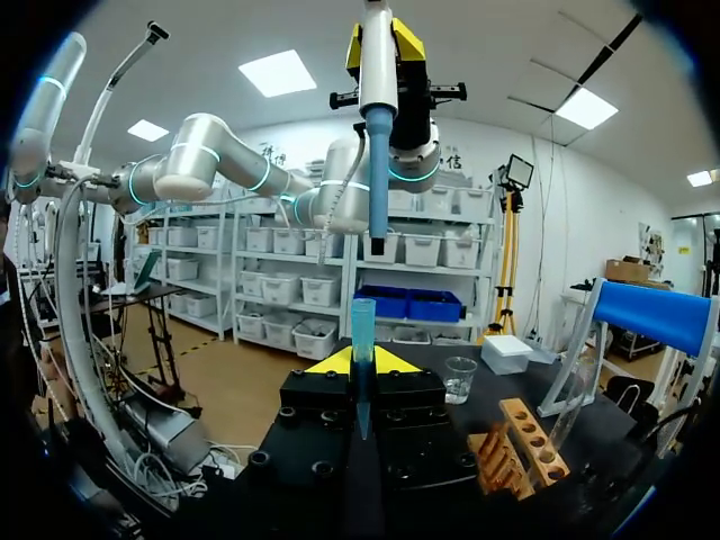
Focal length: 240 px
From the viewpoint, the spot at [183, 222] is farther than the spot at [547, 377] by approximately 2.32 m.
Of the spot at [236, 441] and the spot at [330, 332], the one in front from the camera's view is the spot at [236, 441].
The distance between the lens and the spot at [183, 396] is 1.03 m.
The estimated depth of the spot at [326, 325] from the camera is 2.11 m.
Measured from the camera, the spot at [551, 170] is 2.02 m away.
